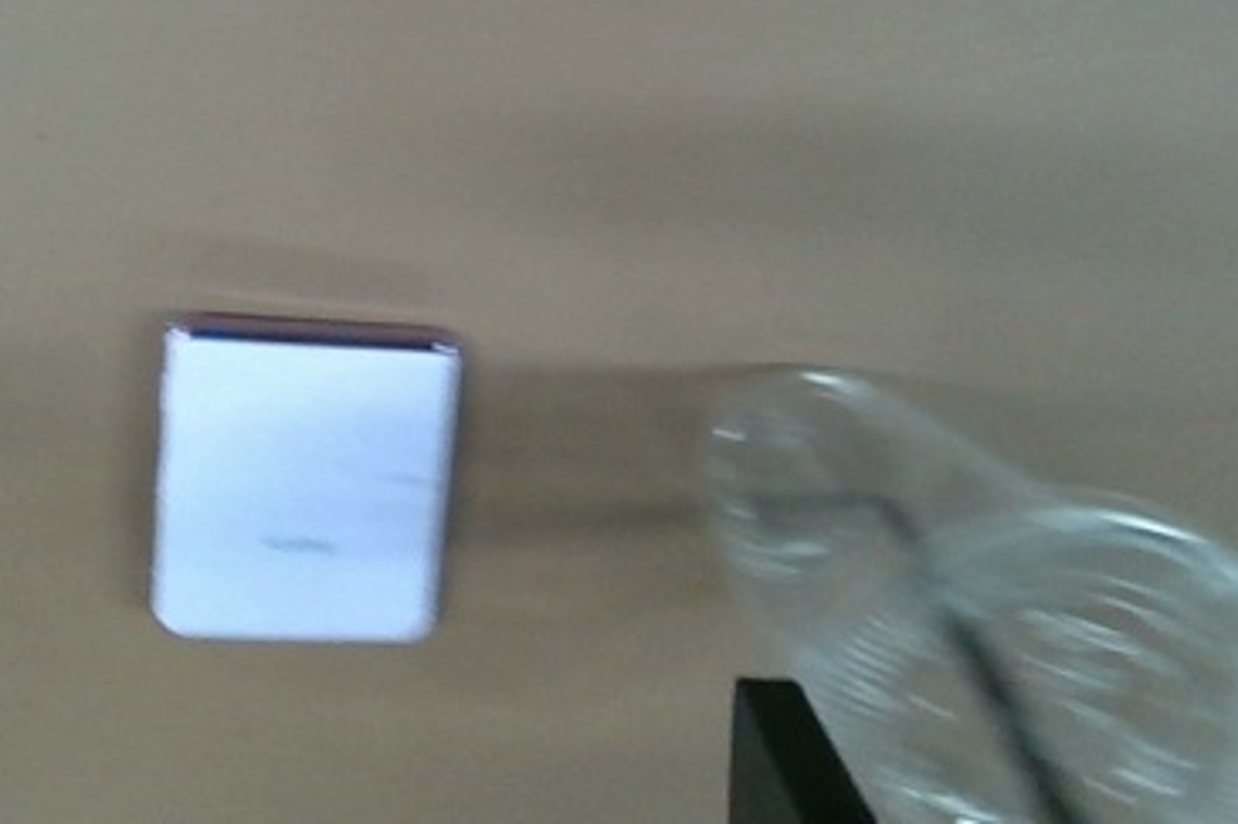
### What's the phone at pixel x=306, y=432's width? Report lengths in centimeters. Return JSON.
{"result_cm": 7.7}

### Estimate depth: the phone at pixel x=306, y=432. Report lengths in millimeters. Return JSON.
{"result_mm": 352}

